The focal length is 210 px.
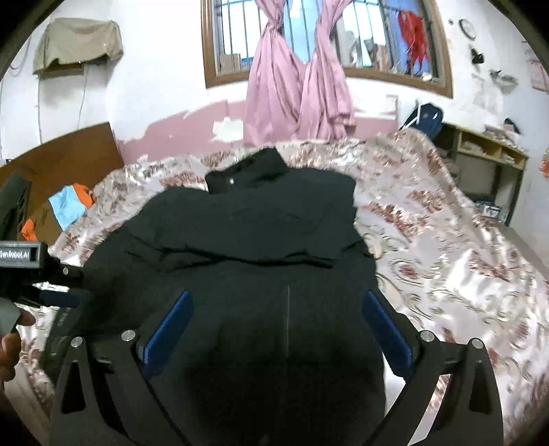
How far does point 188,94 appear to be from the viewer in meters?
1.105

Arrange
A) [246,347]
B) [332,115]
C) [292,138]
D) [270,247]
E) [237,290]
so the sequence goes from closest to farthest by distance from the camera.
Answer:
[246,347], [237,290], [270,247], [332,115], [292,138]

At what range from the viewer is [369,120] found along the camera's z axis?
1116 mm

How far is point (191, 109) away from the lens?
116.2 centimetres

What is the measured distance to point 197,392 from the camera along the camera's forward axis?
13.4 centimetres

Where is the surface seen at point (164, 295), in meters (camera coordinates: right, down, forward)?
(-0.146, 0.085, 0.245)

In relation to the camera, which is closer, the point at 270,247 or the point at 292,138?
the point at 270,247

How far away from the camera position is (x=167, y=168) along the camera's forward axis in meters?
1.026

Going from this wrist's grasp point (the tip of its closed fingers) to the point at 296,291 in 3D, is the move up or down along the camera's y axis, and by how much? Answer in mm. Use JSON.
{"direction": "down", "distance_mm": 29}

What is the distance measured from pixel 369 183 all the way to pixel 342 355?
1.887 ft

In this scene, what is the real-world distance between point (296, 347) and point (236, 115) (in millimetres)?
1339

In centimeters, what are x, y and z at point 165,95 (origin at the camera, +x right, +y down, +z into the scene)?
(-75.3, -93.3, 109.7)

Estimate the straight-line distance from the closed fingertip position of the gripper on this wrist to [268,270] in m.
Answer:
0.128

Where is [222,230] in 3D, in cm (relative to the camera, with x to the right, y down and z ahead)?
(-7.8, -0.1, 31.0)

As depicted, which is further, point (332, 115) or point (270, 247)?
point (332, 115)

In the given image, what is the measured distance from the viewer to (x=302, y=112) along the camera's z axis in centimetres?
108.7

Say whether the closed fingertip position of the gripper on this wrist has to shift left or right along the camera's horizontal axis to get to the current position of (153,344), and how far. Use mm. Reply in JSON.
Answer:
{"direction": "left", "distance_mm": 47}

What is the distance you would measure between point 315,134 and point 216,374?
1256mm

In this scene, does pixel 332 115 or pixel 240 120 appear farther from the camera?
pixel 240 120

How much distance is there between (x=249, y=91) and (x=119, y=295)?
4.119 ft

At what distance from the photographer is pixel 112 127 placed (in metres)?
1.178

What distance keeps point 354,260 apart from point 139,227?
0.404 meters

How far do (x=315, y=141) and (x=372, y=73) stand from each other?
0.633m

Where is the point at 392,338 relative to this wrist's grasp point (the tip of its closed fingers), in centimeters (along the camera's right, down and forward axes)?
(4.8, 0.9, -5.8)

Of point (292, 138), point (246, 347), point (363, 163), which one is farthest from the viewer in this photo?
point (292, 138)

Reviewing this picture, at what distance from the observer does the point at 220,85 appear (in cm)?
107.4

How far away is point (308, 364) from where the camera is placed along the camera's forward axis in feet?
0.525
